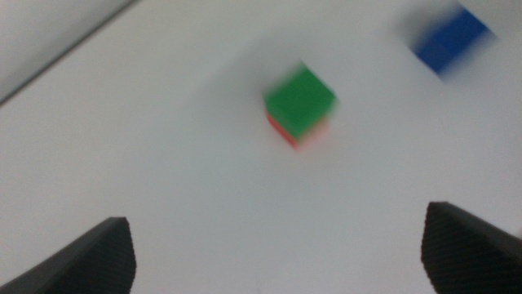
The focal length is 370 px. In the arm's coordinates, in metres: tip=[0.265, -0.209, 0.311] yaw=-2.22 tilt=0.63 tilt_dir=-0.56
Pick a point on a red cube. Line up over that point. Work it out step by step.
Red cube: pixel (292, 134)
Where the gripper would land: (288, 238)
Offset right in the image ≈ 0.011 m
Offset up in the image ≈ 0.103 m
Image right, in the arm's axes = (cos(yaw), sin(yaw)) = (cos(-2.22), sin(-2.22)) = (-0.605, -0.797)
Image up, in the arm's axes = (-sin(yaw), cos(yaw)) = (0.797, -0.605)
Move = offset right * image right + offset up * image up = 0.011 * (-0.605, -0.797) + 0.103 * (0.797, -0.605) = (0.075, -0.071) m
New position = tip + move = (0.265, -0.209) + (0.075, -0.071) = (0.340, -0.280) m
Length of the move = sqrt(0.075^2 + (-0.071)^2) = 0.103 m
Lined up before moving (within 0.02 m)? 0.103 >= 0.02, so no
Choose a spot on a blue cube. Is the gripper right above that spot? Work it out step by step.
Blue cube: pixel (451, 40)
Where the gripper would land: (288, 238)
Offset right in the image ≈ 0.184 m
Offset up in the image ≈ 0.196 m
Image right, in the arm's axes = (cos(yaw), sin(yaw)) = (cos(-2.22), sin(-2.22)) = (-0.605, -0.797)
Image up, in the arm's axes = (-sin(yaw), cos(yaw)) = (0.797, -0.605)
Move = offset right * image right + offset up * image up = 0.184 * (-0.605, -0.797) + 0.196 * (0.797, -0.605) = (0.045, -0.265) m
New position = tip + move = (0.265, -0.209) + (0.045, -0.265) = (0.310, -0.474) m
Length of the move = sqrt(0.045^2 + (-0.265)^2) = 0.269 m
Lined up (within 0.02 m)? 0.269 >= 0.02, so no
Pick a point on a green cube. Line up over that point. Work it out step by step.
Green cube: pixel (301, 97)
Where the gripper would land: (288, 238)
Offset right in the image ≈ 0.021 m
Offset up in the image ≈ 0.125 m
Image right, in the arm's axes = (cos(yaw), sin(yaw)) = (cos(-2.22), sin(-2.22)) = (-0.605, -0.797)
Image up, in the arm's axes = (-sin(yaw), cos(yaw)) = (0.797, -0.605)
Move = offset right * image right + offset up * image up = 0.021 * (-0.605, -0.797) + 0.125 * (0.797, -0.605) = (0.087, -0.092) m
New position = tip + move = (0.265, -0.209) + (0.087, -0.092) = (0.352, -0.301) m
Length of the move = sqrt(0.087^2 + (-0.092)^2) = 0.127 m
Lined up before moving (within 0.02 m)? 0.127 >= 0.02, so no
